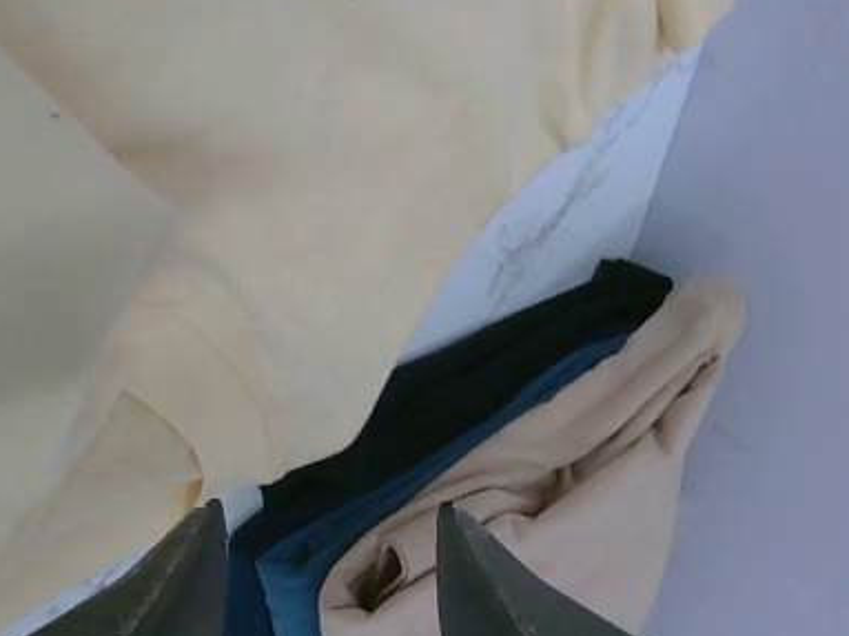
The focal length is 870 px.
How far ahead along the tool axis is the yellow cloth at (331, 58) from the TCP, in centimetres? The yellow cloth at (331, 58): 12.8 centimetres.
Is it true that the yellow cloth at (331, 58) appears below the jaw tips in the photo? No.
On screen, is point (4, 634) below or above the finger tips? Point (4, 634) appears below the finger tips in the picture.
